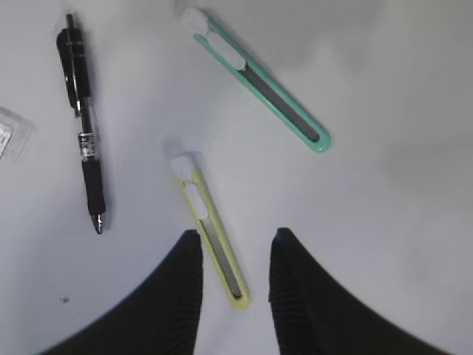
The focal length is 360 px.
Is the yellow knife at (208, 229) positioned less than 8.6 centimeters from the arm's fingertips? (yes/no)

No.

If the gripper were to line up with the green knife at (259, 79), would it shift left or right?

right

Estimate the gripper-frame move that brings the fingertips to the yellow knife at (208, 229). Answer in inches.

0.7 left, 3.1 down, 4.7 forward

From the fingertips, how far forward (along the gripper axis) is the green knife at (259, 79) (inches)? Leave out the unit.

5.5

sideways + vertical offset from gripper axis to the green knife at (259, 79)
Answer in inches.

0.7 right, 1.0 up

